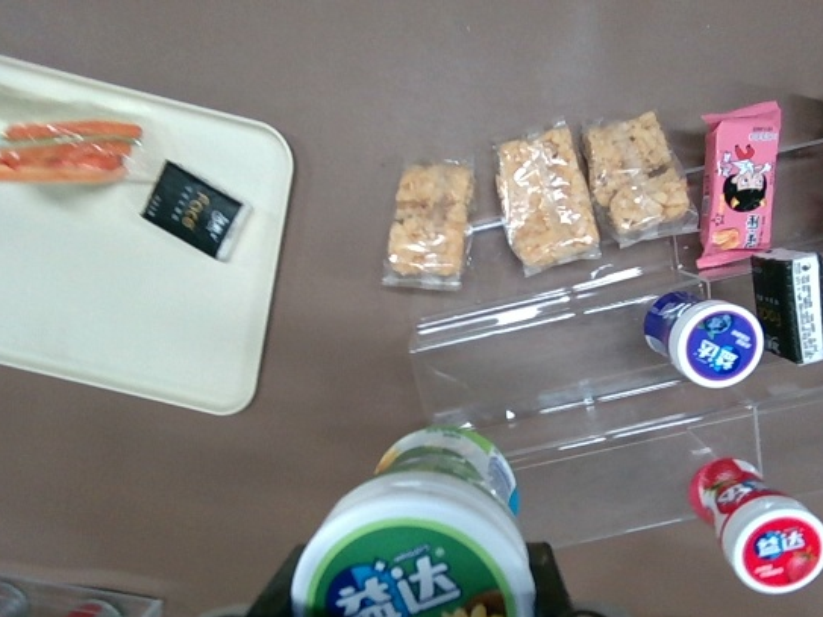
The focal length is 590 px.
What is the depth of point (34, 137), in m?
0.423
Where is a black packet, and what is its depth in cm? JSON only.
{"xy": [199, 212], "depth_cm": 48.7}
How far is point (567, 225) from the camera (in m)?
0.468
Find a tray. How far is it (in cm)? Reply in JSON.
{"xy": [90, 296], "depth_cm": 53.2}
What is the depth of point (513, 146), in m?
0.483
